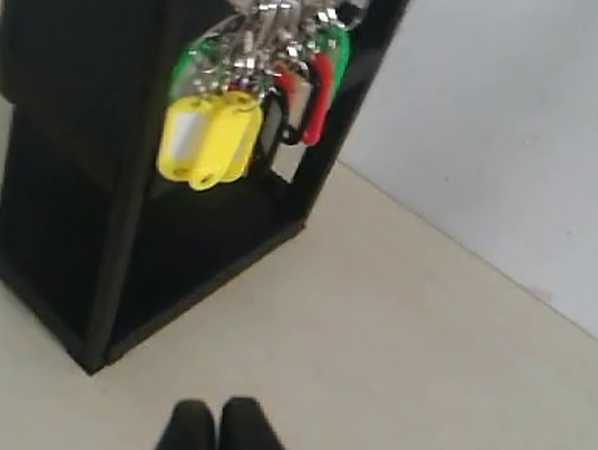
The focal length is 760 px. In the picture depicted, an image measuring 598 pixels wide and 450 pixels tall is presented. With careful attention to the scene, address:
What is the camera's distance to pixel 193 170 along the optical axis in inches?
13.68

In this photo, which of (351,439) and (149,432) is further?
(351,439)

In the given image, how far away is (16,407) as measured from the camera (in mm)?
440

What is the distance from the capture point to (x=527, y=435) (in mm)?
548

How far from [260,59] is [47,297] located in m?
0.236

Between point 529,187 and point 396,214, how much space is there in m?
0.116

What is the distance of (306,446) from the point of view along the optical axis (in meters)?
0.486

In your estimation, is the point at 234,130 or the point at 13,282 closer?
the point at 234,130

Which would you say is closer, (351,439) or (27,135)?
(351,439)

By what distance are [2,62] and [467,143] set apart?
14.34 inches

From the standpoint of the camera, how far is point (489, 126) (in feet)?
1.950

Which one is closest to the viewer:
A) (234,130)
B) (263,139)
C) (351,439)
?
(234,130)

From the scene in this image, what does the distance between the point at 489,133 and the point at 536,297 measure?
0.148 meters

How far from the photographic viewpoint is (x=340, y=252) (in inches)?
24.37

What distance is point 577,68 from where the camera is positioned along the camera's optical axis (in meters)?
0.537

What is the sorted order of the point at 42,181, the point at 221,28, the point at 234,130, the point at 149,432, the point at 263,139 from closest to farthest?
the point at 221,28 → the point at 234,130 → the point at 263,139 → the point at 149,432 → the point at 42,181

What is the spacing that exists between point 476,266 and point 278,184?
18.3cm

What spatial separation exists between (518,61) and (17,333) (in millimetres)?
388

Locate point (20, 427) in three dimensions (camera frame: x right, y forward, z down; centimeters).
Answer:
(-16.3, 43.2, 11.9)

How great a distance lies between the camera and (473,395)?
559 millimetres

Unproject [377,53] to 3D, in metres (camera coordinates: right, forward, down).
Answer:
(0.048, 0.485, -0.106)

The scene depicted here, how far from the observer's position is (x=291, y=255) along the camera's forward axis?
1.965 feet

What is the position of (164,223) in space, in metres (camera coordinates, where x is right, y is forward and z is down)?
(-0.099, 0.554, -0.001)
